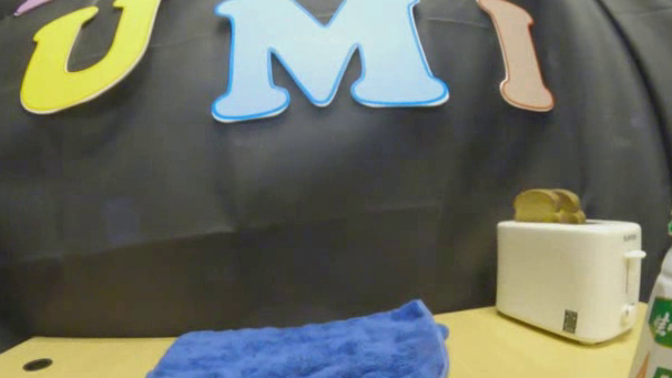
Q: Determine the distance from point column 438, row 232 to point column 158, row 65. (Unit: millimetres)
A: 589 millimetres
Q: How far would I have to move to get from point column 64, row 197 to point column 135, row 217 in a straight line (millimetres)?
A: 160 millimetres
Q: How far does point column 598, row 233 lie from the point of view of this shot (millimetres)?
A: 343 millimetres
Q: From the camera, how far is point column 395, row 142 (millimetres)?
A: 569 millimetres
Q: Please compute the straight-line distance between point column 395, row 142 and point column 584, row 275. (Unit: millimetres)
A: 359 millimetres
